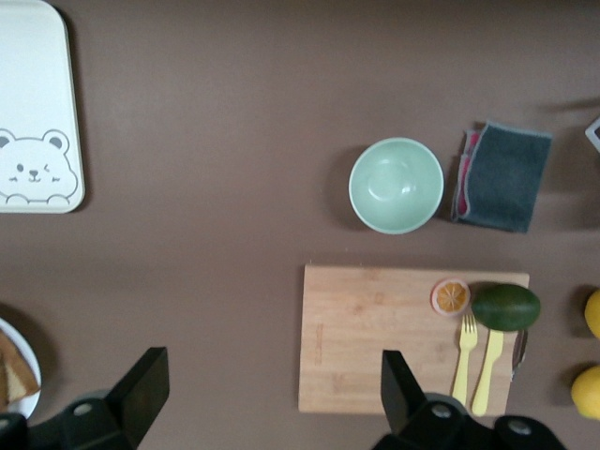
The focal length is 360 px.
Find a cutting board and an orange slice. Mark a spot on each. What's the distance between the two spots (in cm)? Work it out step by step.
Cutting board: pixel (361, 311), depth ≈ 53.1 cm
Orange slice: pixel (451, 294), depth ≈ 52.3 cm
Gap across the image ≈ 13.2 cm
Depth gap = 53.1 − 52.3 = 0.8 cm
Distance = √(gap across the image² + depth gap²) = √(13.2² + 0.8²) = 13.2 cm
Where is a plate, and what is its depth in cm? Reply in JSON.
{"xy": [25, 402], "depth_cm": 53.1}
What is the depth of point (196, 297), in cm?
53.8
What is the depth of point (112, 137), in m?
0.490
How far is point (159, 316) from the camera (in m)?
0.542
